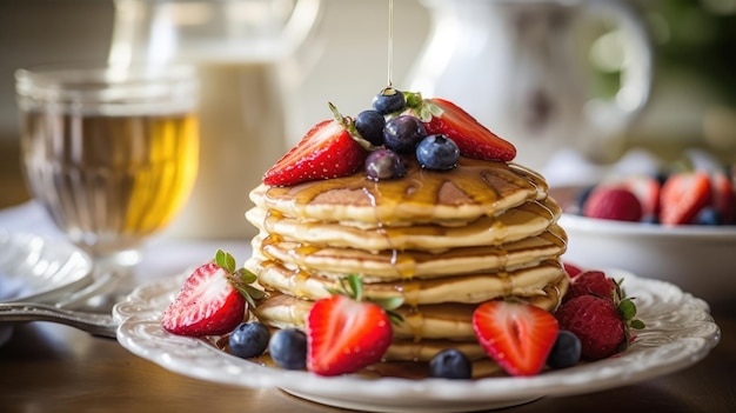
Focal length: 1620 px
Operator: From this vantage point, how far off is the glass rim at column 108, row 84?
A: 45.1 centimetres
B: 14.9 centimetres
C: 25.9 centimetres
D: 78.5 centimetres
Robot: D
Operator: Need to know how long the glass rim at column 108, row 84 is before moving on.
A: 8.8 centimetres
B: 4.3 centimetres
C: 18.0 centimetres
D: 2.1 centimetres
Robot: A
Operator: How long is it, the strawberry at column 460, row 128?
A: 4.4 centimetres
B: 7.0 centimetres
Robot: A
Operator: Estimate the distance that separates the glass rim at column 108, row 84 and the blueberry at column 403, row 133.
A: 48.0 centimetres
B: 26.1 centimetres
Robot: B
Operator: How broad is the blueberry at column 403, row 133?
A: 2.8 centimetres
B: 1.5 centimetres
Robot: B
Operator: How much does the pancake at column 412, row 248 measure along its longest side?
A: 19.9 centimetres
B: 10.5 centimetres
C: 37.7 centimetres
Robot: B
